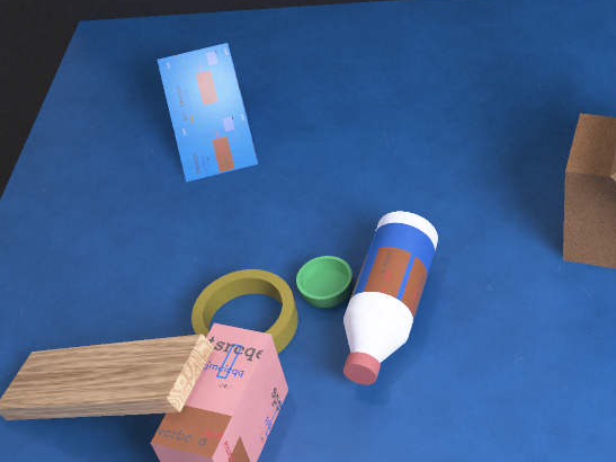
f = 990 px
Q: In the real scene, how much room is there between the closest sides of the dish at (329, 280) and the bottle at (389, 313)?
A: About 1.4 cm.
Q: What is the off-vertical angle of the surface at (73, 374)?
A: About 66°.
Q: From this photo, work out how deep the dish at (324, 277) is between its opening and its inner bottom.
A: About 1.4 cm.
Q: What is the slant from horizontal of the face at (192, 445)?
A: About 1°.
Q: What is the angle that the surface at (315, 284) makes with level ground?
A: About 0°.
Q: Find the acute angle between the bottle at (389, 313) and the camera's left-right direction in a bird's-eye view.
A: About 72°.
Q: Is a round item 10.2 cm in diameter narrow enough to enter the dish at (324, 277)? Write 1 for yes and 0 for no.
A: 0
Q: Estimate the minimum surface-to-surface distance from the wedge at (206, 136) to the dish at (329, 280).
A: About 18.1 cm.
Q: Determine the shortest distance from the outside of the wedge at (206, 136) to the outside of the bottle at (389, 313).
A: About 20.1 cm.
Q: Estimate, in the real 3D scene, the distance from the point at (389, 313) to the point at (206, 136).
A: About 36.0 cm.
